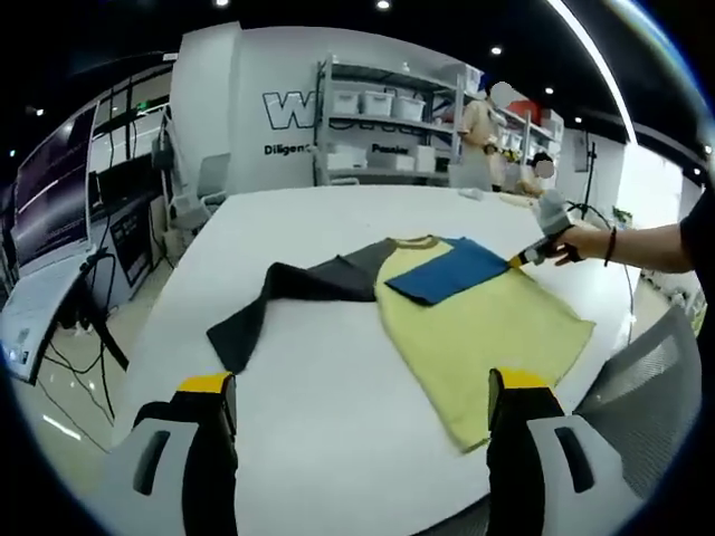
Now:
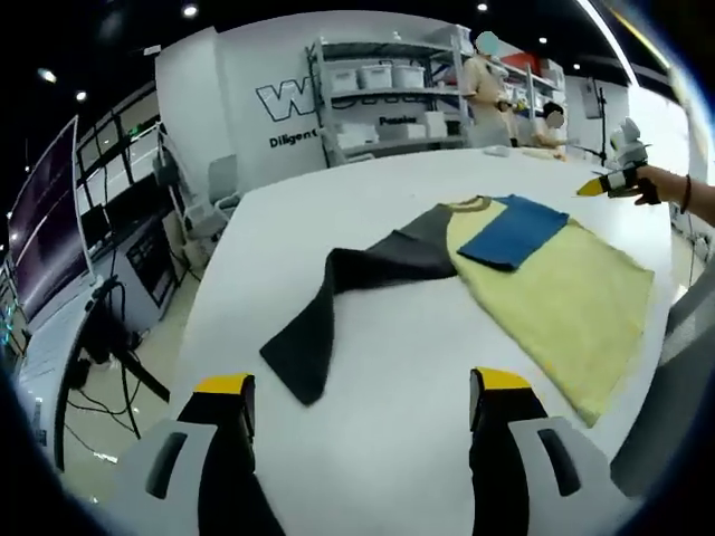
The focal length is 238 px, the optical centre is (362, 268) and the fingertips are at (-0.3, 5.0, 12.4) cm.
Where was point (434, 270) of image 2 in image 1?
[356, 294]
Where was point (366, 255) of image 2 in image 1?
[304, 272]
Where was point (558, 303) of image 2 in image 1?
[464, 339]
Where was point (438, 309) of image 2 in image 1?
[349, 327]
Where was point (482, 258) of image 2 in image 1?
[405, 291]
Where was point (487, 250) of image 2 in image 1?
[414, 285]
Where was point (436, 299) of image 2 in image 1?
[350, 319]
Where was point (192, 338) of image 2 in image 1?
[153, 319]
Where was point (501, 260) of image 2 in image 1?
[419, 295]
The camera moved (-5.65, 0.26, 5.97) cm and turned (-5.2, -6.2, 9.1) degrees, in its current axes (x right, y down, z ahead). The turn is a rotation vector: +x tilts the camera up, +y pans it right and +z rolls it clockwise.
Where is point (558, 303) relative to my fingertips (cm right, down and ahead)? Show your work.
In image 1: (464, 339)
Lens distortion: too large to triangulate
Depth ≈ 20.5 cm
Right of the camera ≈ 22.8 cm
Down from the camera ≈ 4.1 cm
Offset = (right, down, depth) − fingertips = (22.8, 4.1, 20.5) − (-0.3, 5.0, 12.4) = (23.1, -0.9, 8.1) cm
Is that point where the fingertips would close? no
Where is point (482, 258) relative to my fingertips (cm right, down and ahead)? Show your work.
In image 1: (405, 291)
Lens distortion: too large to triangulate
Depth ≈ 28.7 cm
Right of the camera ≈ 15.8 cm
Down from the camera ≈ -1.3 cm
Offset = (right, down, depth) − fingertips = (15.8, -1.3, 28.7) − (-0.3, 5.0, 12.4) = (16.1, -6.3, 16.3) cm
Is that point where the fingertips would close? no
